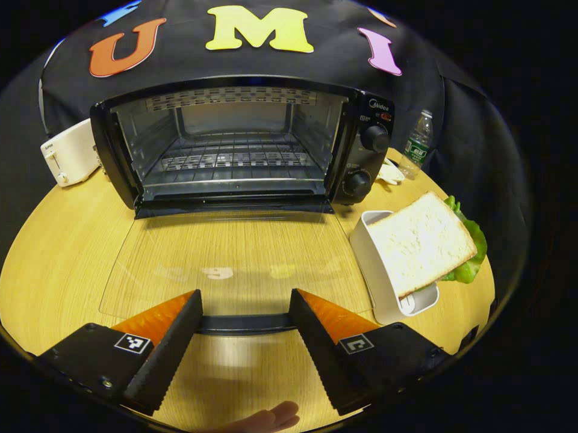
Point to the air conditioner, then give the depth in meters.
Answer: I don't see the air conditioner anywhere in the frame.
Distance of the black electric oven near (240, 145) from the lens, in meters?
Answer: Judging by eye, the black electric oven near (240, 145) is 0.320 meters from the camera.
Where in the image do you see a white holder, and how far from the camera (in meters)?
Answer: (378, 276), 0.173 meters
